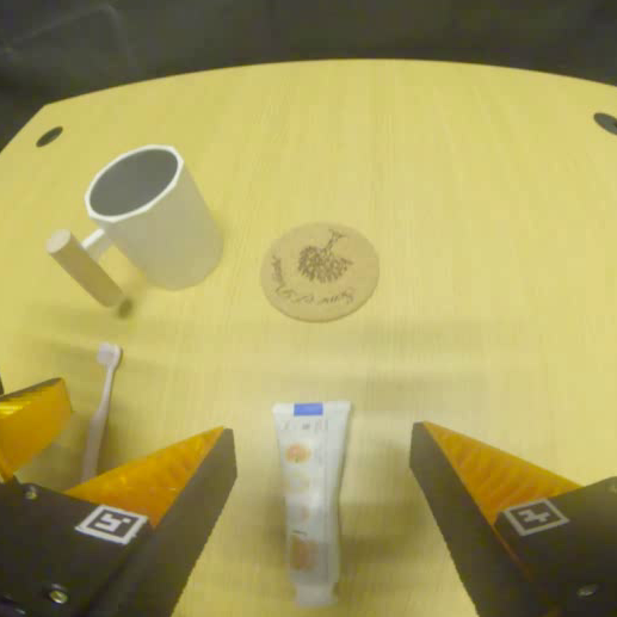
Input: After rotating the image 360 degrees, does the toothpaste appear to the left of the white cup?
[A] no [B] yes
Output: [A] no
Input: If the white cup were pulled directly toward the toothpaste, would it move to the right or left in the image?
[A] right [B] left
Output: [A] right
